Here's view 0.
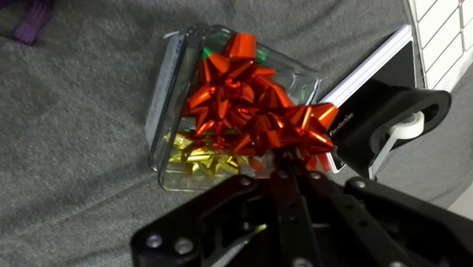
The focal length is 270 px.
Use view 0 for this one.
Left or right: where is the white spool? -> right
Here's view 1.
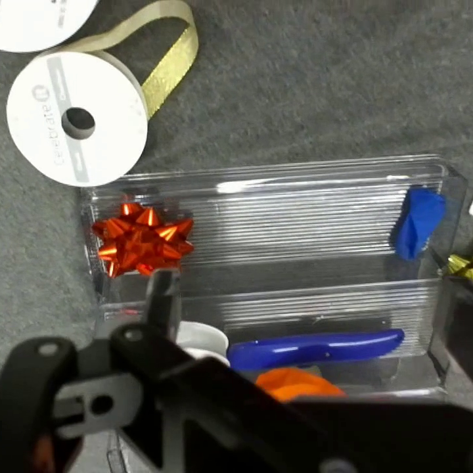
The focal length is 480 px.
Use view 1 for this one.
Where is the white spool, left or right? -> left
